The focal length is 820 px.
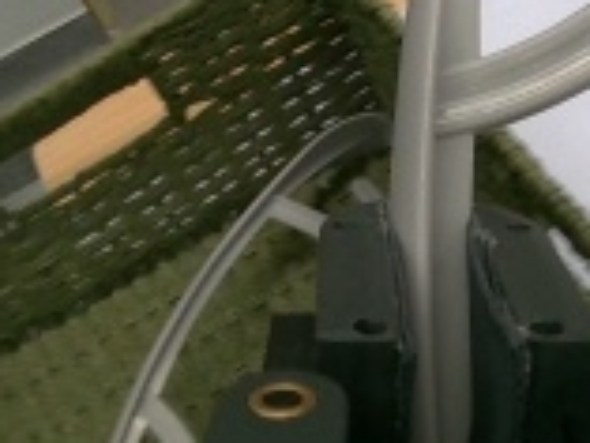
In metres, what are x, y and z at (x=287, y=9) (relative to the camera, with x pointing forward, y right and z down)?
(0.337, -0.003, -0.087)

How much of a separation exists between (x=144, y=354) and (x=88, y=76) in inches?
4.90

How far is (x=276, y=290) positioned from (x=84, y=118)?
0.552 feet

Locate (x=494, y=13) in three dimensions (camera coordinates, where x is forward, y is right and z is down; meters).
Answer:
(0.432, 0.107, -0.112)

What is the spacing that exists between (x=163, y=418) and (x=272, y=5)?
0.555 ft

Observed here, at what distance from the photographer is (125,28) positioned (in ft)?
5.012

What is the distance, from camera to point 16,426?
365 millimetres

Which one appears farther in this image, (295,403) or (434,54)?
(434,54)

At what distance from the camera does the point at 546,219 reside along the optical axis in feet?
0.751

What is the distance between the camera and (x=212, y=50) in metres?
0.336

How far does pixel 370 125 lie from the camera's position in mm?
378

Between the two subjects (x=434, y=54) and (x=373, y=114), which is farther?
(x=373, y=114)

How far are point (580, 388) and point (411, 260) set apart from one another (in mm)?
28

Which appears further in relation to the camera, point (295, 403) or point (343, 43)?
point (343, 43)

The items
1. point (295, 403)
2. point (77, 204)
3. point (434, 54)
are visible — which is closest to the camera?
point (295, 403)

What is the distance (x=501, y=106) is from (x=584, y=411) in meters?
0.041

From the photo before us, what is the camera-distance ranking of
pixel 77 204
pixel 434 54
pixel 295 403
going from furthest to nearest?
pixel 77 204, pixel 434 54, pixel 295 403

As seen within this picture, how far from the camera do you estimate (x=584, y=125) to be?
0.373 m

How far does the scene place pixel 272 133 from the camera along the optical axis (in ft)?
1.233

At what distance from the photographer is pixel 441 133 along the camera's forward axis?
10.2 centimetres

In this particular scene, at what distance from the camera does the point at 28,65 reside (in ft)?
4.867

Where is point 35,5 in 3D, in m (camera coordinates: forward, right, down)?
(1.430, -0.443, -0.371)

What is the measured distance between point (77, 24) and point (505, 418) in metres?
1.506
